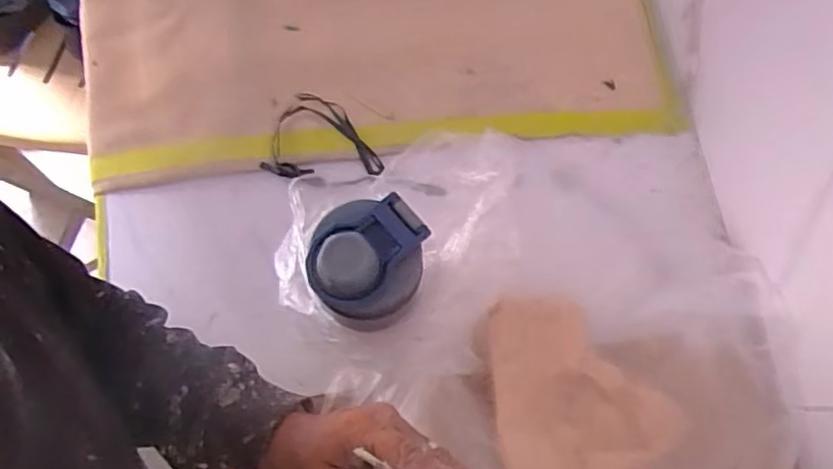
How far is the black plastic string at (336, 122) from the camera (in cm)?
65.3
